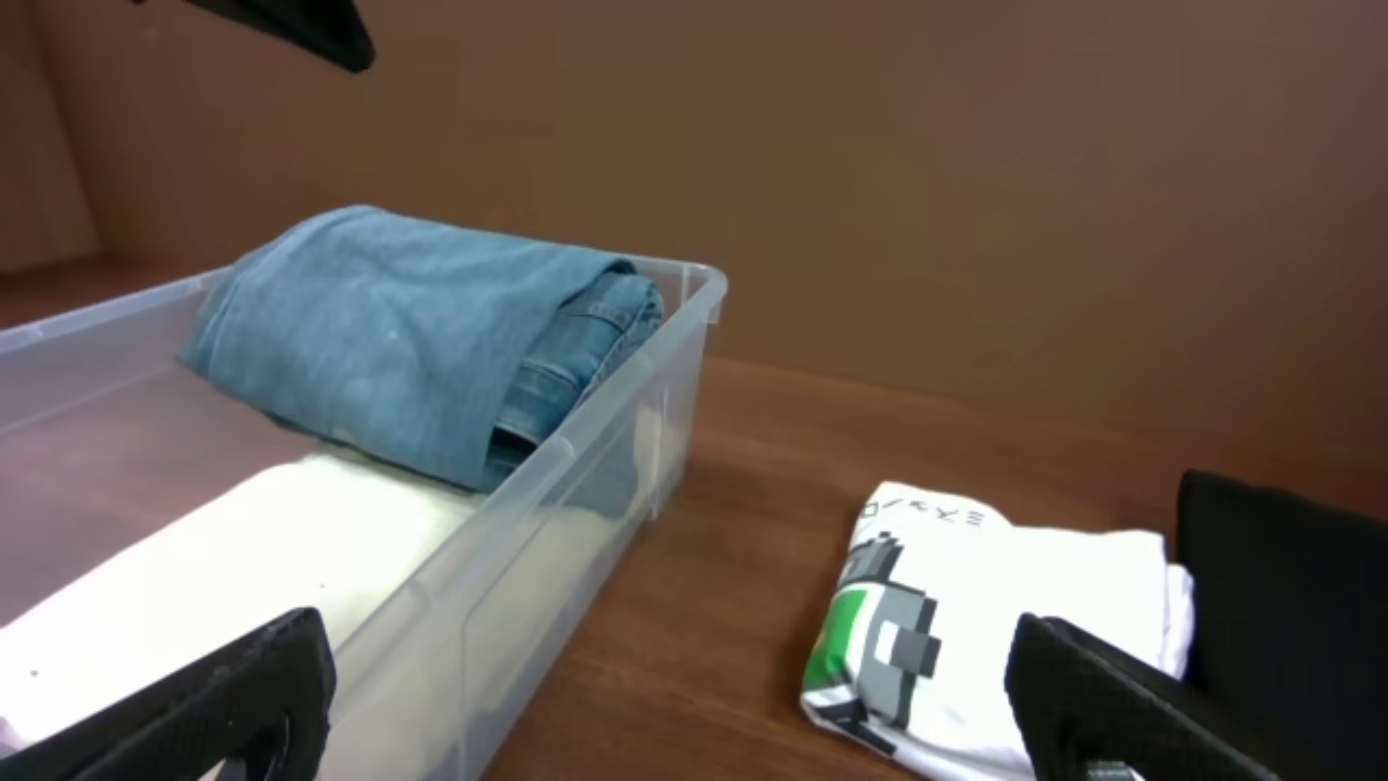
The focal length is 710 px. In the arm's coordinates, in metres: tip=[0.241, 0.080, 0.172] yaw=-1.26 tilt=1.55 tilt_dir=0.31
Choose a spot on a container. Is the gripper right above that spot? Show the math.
Container: pixel (122, 432)
Spot straight below the gripper: below the picture
Error right in the picture: about -0.290 m
Error up in the picture: about 0.241 m
Picture right, in the arm's axes = (cos(yaw), sin(yaw)) = (cos(-1.26), sin(-1.26)) = (0.306, -0.952)
Picture up, in the arm's axes = (-sin(yaw), cos(yaw)) = (0.952, 0.306)
Move = error right * picture right + error up * picture up = -0.290 * (0.306, -0.952) + 0.241 * (0.952, 0.306) = (0.141, 0.350) m
New position = tip + move = (0.241, 0.080) + (0.141, 0.350) = (0.382, 0.430) m
Length of the move = sqrt(0.141^2 + 0.350^2) = 0.377 m
Lined up (within 0.02 m)? 0.377 >= 0.02, so no
